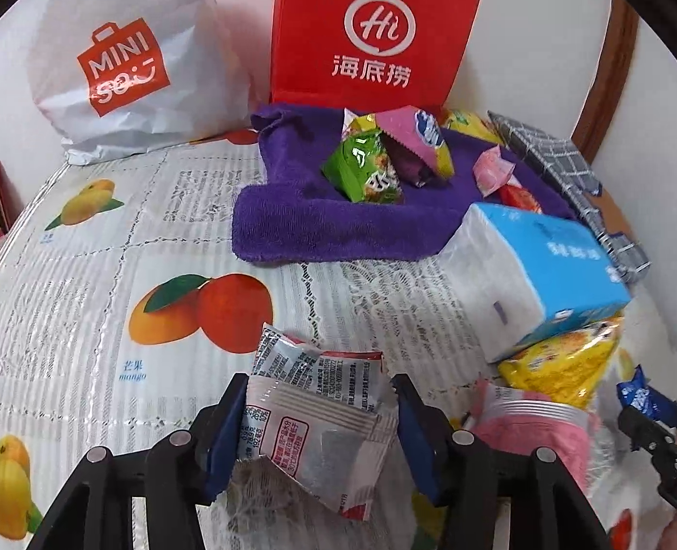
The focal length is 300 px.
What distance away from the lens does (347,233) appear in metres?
0.177

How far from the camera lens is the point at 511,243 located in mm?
146

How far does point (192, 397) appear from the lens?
0.116 m

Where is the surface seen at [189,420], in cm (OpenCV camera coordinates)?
(-6.6, 6.4, 10.9)

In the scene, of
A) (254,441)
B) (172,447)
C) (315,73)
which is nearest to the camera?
(172,447)

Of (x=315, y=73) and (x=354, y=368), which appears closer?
(x=354, y=368)

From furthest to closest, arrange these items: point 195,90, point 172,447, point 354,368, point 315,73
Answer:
point 315,73, point 195,90, point 354,368, point 172,447

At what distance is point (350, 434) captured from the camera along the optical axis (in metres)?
0.088

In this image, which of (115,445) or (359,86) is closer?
(115,445)

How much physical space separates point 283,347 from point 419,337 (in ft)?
0.290

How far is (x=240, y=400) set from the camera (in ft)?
0.293

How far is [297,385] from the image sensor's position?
0.095m

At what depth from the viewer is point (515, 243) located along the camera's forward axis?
0.480ft

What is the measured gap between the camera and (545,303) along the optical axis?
0.123 metres

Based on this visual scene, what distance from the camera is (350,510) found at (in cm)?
7.7

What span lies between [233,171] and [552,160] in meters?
0.530

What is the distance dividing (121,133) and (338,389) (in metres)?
0.330

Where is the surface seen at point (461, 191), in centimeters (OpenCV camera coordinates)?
(13.0, -9.0, 29.1)

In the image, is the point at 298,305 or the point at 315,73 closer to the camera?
the point at 298,305

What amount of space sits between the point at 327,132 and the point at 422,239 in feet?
0.628

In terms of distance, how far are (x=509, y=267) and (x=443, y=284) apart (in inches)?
2.28

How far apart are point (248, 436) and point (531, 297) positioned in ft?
0.466

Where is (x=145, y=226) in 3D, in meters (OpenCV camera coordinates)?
(-0.139, -0.039, 0.184)
